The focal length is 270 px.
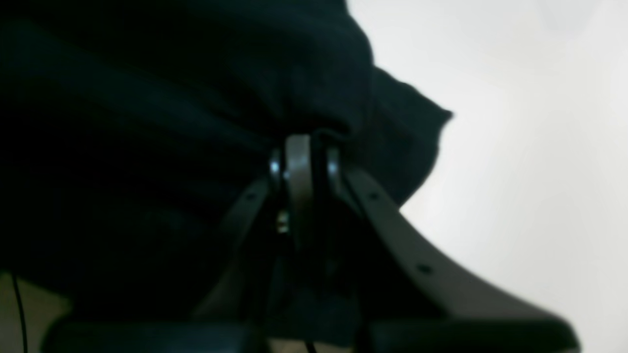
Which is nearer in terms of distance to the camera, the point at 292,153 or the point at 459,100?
the point at 292,153

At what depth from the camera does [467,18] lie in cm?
16.5

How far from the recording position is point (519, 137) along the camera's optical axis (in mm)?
196

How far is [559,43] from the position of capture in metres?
0.20

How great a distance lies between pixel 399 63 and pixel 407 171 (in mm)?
61

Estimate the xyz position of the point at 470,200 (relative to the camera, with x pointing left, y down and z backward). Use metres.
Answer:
(-0.109, 0.016, -0.188)

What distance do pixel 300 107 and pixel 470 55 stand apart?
124 mm

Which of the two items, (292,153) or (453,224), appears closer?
(292,153)

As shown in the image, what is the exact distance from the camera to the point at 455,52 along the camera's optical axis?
166 mm

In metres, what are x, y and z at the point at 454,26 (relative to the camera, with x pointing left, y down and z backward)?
(-0.085, -0.091, -0.163)

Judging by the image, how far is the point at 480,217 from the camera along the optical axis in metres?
0.19

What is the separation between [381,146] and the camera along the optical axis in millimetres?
144

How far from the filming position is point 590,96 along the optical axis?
21.9cm

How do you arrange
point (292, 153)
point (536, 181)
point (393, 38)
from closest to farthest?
point (292, 153)
point (393, 38)
point (536, 181)

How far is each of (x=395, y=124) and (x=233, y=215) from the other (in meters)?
0.10

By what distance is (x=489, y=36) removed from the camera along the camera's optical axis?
173mm

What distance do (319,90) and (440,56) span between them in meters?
0.09

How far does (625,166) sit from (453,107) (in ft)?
0.74

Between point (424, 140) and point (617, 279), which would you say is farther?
point (617, 279)

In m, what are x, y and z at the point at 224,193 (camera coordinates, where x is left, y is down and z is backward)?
(0.041, 0.008, -0.124)

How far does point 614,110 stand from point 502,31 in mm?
158

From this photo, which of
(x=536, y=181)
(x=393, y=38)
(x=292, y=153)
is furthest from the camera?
(x=536, y=181)

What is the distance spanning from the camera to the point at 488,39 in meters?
0.17
